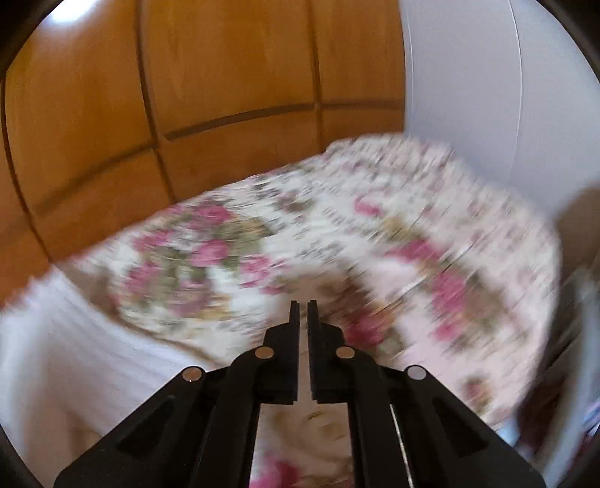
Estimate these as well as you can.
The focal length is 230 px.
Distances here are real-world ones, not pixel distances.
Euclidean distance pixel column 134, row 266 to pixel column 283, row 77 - 49 cm
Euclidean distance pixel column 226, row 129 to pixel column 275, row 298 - 39 cm
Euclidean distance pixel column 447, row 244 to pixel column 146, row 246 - 44 cm
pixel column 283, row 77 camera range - 41 cm
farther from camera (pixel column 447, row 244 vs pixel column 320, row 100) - pixel column 320, row 100
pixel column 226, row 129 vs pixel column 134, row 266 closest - pixel column 134, row 266
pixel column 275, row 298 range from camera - 23 cm
